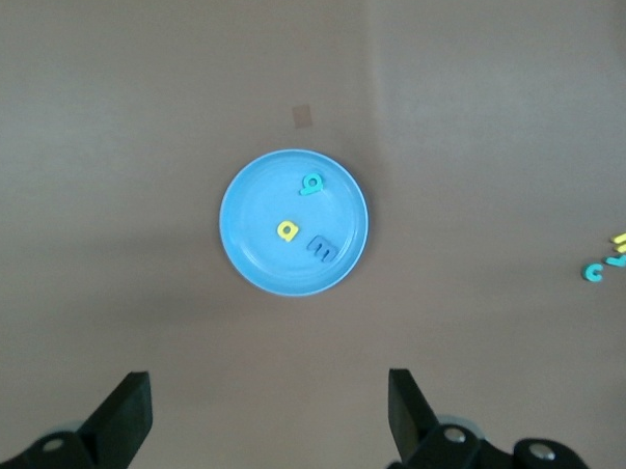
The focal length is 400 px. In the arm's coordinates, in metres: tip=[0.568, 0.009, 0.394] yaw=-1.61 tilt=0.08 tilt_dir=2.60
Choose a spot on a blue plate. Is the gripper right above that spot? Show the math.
Blue plate: at (295, 210)
Where the gripper would land: (301, 225)
Gap right in the image ≈ -0.008 m
Gap up in the image ≈ 0.021 m
Image right, in the arm's axes = (cos(yaw), sin(yaw)) = (cos(-1.61), sin(-1.61)) = (-0.039, -0.999)
Image up, in the arm's axes = (-sin(yaw), cos(yaw)) = (0.999, -0.039)
Move = gap right × image right + gap up × image up = -0.008 × (-0.039, -0.999) + 0.021 × (0.999, -0.039) = (0.021, 0.007) m
Goal = tip + move = (0.568, 0.009) + (0.021, 0.007) = (0.589, 0.016) m
Distance to move = √(0.021² + 0.007²) = 0.022 m
Lined up (within 0.02 m)? 0.022 ≥ 0.02, so no
